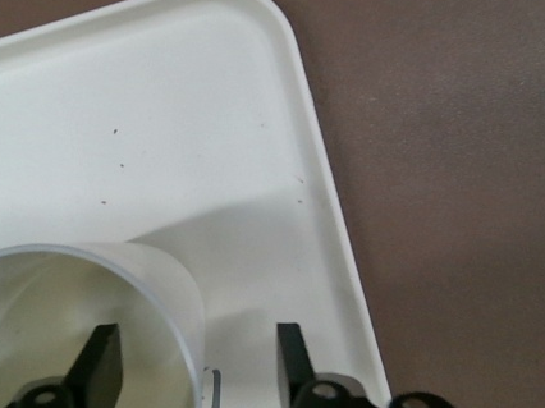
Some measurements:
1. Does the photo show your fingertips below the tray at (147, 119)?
yes
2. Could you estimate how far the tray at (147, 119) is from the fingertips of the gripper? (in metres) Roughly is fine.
0.09
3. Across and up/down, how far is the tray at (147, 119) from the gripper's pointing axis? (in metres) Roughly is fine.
left 0.02; up 0.07
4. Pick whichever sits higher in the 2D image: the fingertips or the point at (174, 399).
the fingertips
